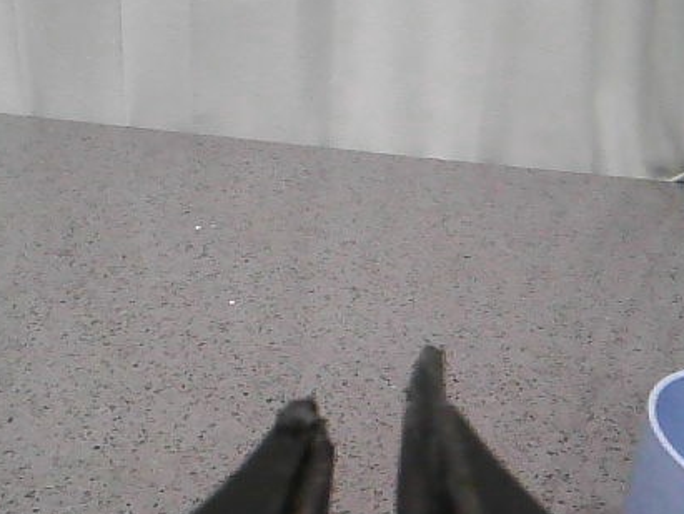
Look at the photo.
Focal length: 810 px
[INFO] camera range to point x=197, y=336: 48.9 centimeters
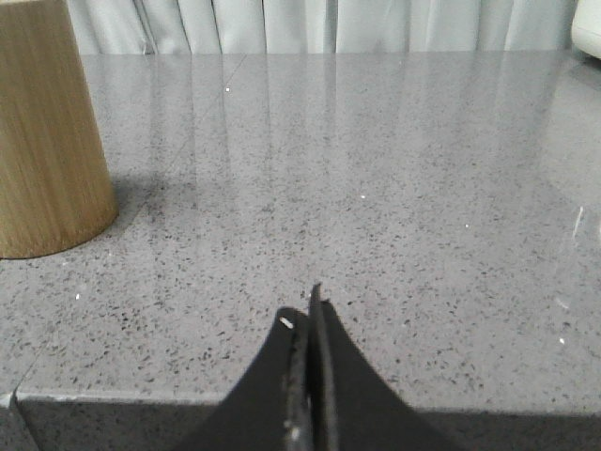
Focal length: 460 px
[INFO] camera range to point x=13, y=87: 21.9 centimeters
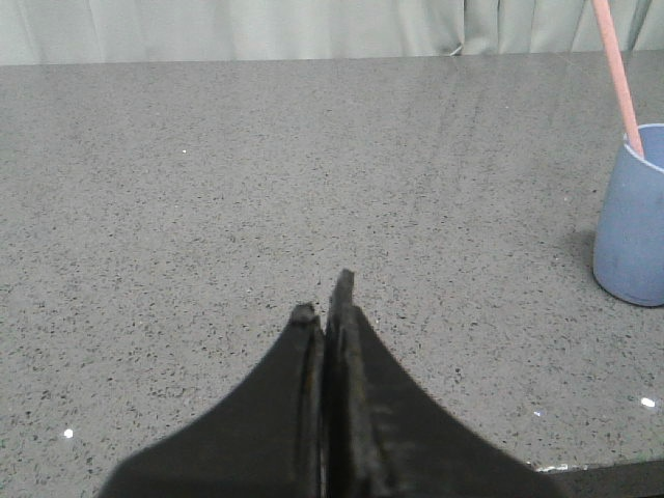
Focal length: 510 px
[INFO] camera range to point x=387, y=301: 35.1 centimeters
